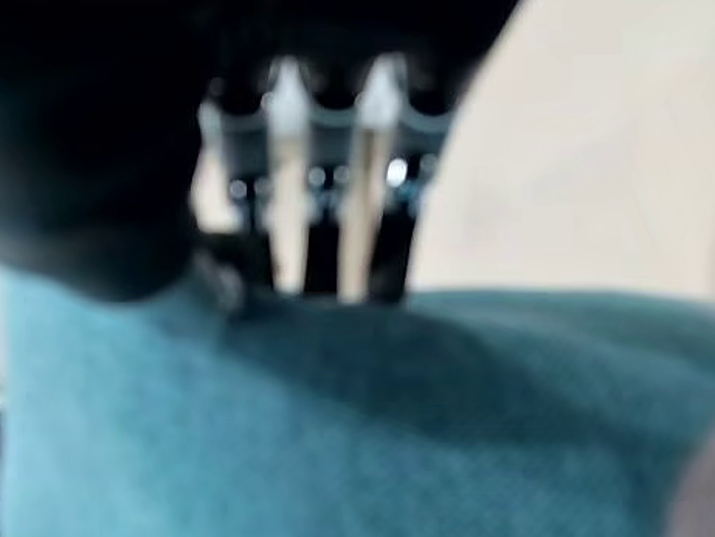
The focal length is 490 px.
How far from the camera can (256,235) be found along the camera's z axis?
10.9 cm

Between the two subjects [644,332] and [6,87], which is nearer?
[6,87]

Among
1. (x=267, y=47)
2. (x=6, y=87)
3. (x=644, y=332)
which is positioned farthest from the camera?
(x=644, y=332)

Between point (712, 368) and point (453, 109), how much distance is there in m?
0.066

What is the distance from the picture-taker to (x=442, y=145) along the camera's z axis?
0.339 ft

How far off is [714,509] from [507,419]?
33 millimetres

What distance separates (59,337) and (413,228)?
0.252 feet

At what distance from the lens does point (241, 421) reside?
0.079 meters

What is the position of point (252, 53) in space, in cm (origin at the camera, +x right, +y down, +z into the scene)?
(-1.6, -3.2, 7.4)

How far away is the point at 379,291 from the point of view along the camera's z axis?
0.120 metres

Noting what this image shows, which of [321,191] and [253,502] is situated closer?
[253,502]

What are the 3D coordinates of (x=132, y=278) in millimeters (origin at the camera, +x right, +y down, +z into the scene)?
(-33, 1, 68)

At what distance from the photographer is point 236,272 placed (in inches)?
3.57

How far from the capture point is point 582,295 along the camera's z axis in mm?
118

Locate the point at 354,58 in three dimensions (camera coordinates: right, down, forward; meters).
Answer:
(-0.001, -0.031, 0.075)

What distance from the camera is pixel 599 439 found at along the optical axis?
3.22 inches

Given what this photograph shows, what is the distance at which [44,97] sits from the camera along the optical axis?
46 millimetres

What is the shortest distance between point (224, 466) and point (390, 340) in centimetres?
3.6

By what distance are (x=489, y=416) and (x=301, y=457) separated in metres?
0.031

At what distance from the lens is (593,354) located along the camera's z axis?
0.092m

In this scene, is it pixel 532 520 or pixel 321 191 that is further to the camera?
pixel 321 191

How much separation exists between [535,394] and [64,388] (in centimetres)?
8.2

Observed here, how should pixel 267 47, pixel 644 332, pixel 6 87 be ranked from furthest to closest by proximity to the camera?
pixel 644 332 > pixel 267 47 > pixel 6 87
